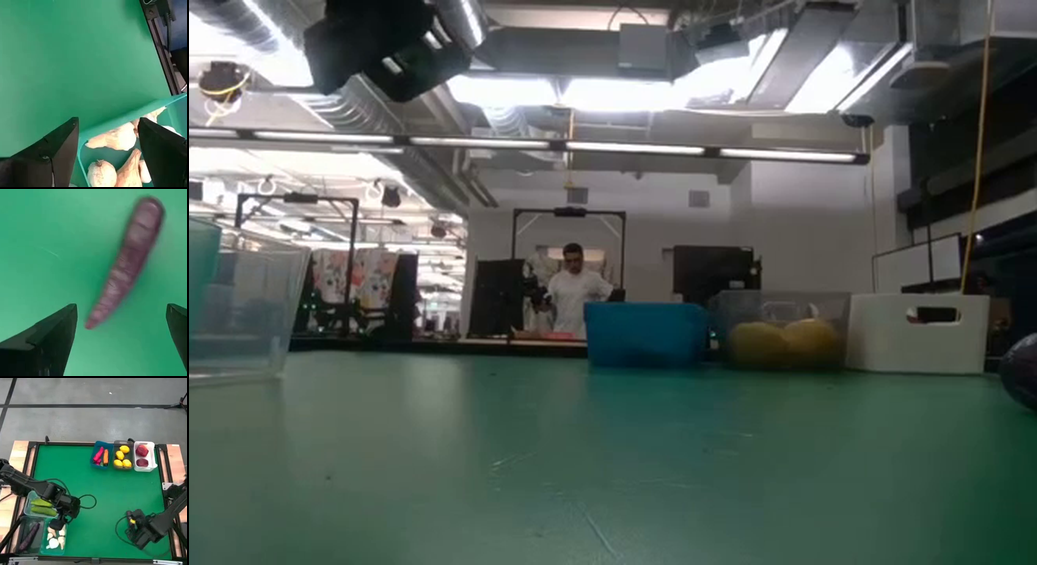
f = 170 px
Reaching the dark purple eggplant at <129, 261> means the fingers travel 1.3 cm to the right, 1.3 cm up and 8.2 cm forward.
